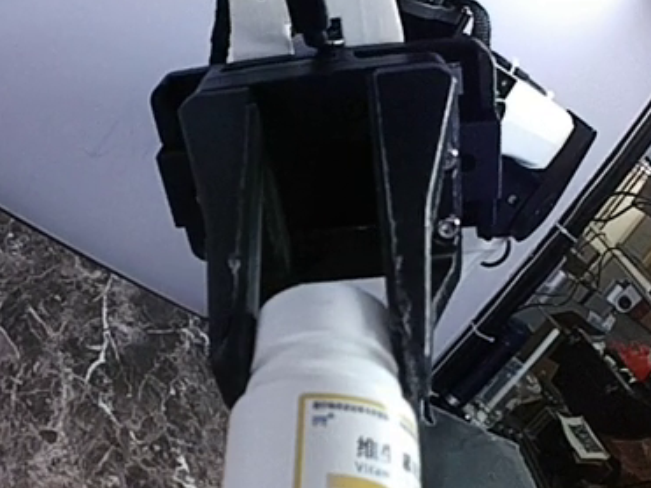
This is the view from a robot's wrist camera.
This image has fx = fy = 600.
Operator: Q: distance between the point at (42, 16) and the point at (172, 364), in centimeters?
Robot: ~44.9 cm
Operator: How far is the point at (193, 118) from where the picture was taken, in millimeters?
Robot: ~147 mm
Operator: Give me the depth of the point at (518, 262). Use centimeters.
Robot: ~88.4 cm
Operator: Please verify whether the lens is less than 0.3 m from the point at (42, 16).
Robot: no
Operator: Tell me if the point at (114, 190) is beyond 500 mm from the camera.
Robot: yes
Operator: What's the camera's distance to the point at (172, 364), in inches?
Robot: ~26.0 in
